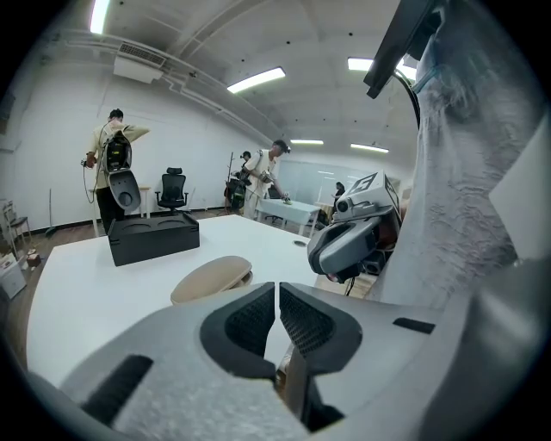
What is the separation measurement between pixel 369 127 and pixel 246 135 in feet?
13.807

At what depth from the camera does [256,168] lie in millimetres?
1691

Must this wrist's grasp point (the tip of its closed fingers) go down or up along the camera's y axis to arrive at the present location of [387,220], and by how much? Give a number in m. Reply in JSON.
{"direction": "up", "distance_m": 0.053}

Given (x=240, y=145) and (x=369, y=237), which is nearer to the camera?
(x=369, y=237)

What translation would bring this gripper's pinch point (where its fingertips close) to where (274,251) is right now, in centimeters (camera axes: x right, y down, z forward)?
(-1.3, 5.6, 33.5)

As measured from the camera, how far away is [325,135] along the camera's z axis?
4.558 m

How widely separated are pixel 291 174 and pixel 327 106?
3098 mm

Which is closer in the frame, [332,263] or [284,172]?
[332,263]

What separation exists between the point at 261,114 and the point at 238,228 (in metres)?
3.765

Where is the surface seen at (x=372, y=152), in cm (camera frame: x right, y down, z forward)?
(363.7, -255.4, 390.2)

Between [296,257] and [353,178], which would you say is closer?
[296,257]

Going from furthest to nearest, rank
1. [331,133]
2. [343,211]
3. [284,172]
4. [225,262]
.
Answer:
[284,172]
[331,133]
[225,262]
[343,211]

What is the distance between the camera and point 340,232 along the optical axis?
0.597ft

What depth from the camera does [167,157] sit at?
226.8 centimetres

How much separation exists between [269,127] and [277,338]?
538.7 cm

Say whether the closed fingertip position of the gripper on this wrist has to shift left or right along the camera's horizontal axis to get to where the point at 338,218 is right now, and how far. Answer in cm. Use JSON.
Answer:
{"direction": "right", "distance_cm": 9.4}

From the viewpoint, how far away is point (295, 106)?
3210 mm

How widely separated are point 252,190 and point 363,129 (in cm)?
465.4

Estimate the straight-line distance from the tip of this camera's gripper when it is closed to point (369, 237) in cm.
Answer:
10.1

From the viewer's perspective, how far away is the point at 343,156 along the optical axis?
447.2 cm

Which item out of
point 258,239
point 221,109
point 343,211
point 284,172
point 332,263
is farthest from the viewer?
point 284,172

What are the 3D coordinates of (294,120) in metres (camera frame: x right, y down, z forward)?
(0.672, -3.655, 4.058)

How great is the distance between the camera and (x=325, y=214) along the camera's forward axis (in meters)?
3.721

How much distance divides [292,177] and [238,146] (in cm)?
267.8

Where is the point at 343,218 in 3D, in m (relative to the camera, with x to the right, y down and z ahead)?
(0.107, -0.002, 0.190)

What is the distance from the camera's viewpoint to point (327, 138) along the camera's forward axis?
14.948 feet

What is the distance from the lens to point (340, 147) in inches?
173.90
